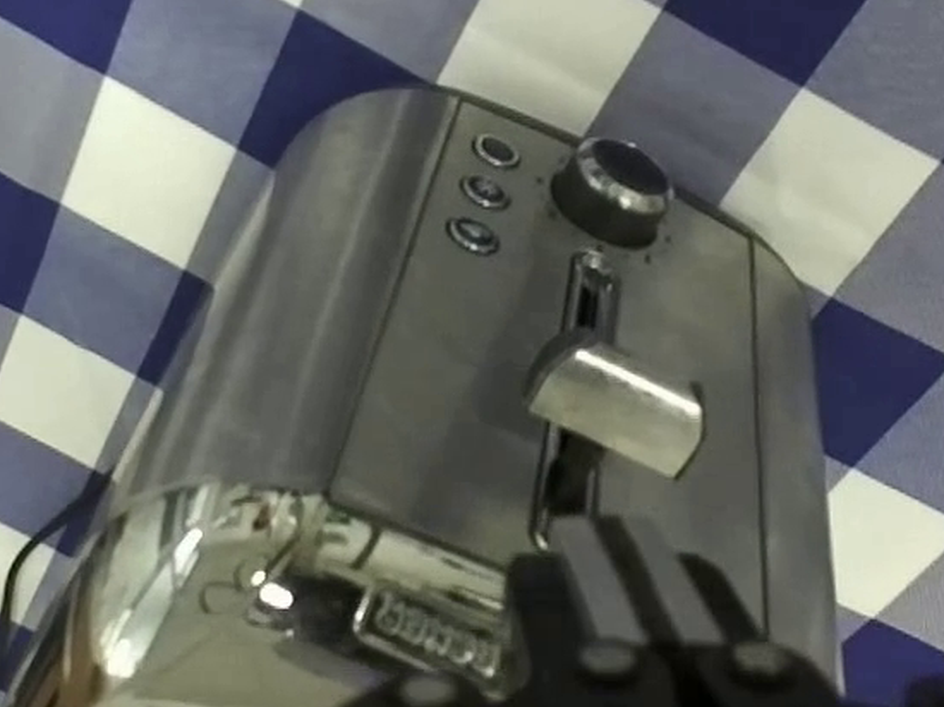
**Question:** Any idea how wide the round knob at (x=613, y=193) is? Answer in millimeters. No need to be exact. Return JSON.
**Answer:** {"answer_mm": 26}

**Question:** Determine the length of the silver lever at (x=617, y=407). Answer in millimeters. No need to be exact. Return JSON.
**Answer:** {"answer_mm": 30}

**Question:** Quick check: width of the silver lever at (x=617, y=407)? Answer in millimeters. No need to be exact. Return JSON.
**Answer:** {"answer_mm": 16}

**Question:** Work out how far the silver lever at (x=617, y=407) is from the round knob at (x=613, y=193). Answer in millimeters. No need to be exact. Return JSON.
**Answer:** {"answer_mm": 86}

**Question:** Please report the distance between the lens and the silver lever at (x=617, y=407). Answer in millimeters. No need to be exact. Return JSON.
**Answer:** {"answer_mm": 215}

